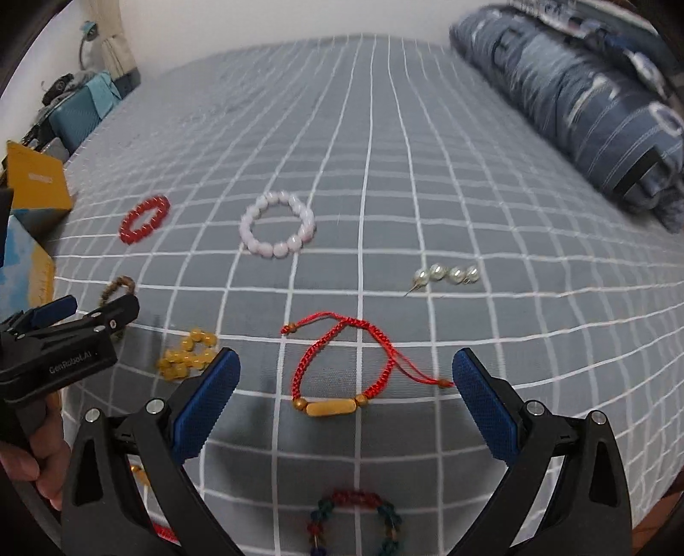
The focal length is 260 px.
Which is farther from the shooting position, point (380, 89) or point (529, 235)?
point (380, 89)

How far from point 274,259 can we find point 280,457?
0.143 meters

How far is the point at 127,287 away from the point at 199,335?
0.361ft

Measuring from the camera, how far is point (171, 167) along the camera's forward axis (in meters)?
0.304

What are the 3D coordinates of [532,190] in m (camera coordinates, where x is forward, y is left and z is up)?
(0.258, -0.227, 0.110)

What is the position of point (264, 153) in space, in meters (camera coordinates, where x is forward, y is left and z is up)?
(0.302, 0.110, 0.163)

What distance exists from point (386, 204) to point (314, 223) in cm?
7.1

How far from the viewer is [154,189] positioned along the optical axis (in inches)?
10.78

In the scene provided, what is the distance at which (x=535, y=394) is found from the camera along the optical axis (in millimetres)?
138

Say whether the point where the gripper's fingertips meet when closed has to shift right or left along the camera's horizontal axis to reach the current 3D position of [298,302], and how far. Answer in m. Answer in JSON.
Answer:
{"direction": "left", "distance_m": 0.037}

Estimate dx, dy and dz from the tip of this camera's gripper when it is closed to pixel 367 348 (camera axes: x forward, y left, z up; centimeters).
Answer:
(3.4, -1.0, -0.8)

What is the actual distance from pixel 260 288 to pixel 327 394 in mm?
90

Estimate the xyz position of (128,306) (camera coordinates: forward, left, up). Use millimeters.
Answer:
(130, 148, -19)

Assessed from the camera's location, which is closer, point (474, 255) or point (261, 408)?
point (261, 408)

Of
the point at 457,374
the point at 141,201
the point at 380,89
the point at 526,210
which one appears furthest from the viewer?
the point at 380,89

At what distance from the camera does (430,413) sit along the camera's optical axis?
0.462 feet

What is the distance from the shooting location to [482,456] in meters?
0.121

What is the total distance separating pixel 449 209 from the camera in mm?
233

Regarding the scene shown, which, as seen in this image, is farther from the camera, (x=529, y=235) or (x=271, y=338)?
(x=529, y=235)

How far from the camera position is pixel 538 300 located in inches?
6.99

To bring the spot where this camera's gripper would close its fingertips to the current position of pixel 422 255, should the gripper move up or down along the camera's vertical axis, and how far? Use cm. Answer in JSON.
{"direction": "up", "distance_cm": 5.5}

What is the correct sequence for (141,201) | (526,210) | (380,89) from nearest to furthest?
(526,210), (141,201), (380,89)

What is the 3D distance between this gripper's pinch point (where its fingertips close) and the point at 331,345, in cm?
3.8

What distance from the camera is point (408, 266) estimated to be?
197 millimetres

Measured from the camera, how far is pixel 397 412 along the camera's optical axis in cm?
14.2

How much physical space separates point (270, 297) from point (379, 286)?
7.9 centimetres

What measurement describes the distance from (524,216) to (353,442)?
261 millimetres
